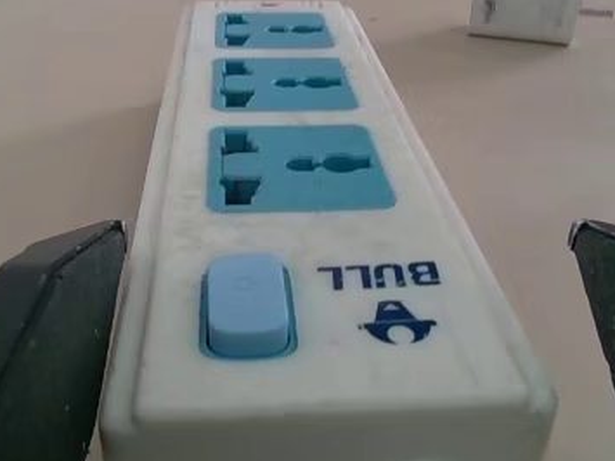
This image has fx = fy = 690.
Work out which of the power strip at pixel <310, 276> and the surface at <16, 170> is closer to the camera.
the power strip at pixel <310, 276>
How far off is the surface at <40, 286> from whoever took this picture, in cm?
8 centimetres
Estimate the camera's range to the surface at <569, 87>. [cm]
27 centimetres
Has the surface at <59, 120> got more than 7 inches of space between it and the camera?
yes
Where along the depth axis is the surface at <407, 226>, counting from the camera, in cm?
12 centimetres
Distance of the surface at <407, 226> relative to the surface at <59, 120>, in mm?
153 millimetres
